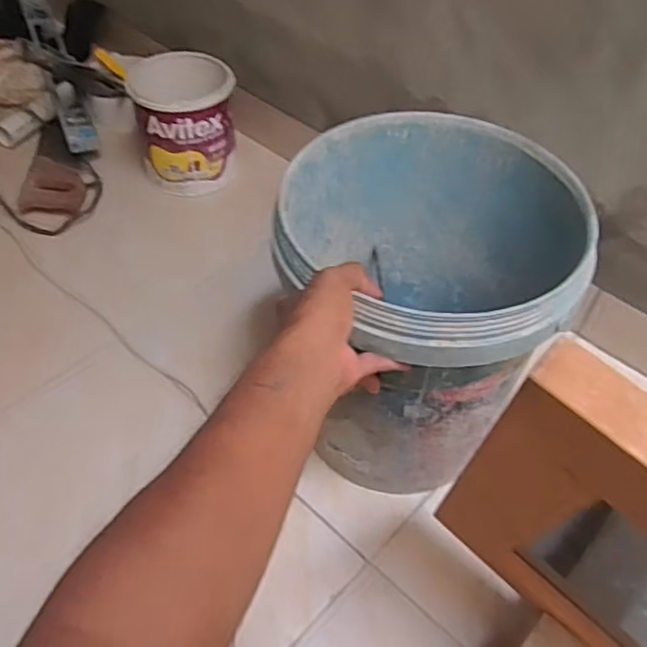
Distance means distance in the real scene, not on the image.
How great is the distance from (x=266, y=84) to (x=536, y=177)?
0.695 meters

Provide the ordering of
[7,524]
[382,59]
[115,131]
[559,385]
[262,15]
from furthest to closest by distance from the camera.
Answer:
[115,131] > [262,15] > [382,59] > [7,524] > [559,385]

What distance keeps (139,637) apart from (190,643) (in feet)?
0.094

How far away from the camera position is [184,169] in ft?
3.776

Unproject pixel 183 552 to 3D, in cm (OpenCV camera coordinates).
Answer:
(-7.2, 11.8, 33.2)

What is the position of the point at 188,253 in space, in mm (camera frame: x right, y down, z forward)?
(-228, -119, 1091)

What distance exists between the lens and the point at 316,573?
2.485ft

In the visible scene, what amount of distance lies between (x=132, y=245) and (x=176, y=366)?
0.310 metres

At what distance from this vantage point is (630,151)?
31.63 inches

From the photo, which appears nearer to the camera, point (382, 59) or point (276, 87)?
point (382, 59)

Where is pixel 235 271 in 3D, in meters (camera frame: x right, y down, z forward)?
(-0.143, -0.083, 1.042)

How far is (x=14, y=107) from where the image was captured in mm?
1327

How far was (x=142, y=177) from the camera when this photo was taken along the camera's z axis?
121.1 centimetres

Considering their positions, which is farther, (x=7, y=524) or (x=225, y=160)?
(x=225, y=160)

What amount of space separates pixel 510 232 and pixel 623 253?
205 mm

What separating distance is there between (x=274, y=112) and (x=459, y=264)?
59.2 cm

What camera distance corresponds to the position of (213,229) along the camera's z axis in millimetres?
1127

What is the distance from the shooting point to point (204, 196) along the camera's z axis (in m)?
1.180

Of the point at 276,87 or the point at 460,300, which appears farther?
the point at 276,87

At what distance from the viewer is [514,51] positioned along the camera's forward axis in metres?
0.850

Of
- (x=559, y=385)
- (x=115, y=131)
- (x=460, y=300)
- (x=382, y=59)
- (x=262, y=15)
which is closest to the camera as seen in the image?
(x=559, y=385)

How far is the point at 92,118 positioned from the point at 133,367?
0.620 m

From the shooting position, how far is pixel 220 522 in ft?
1.157
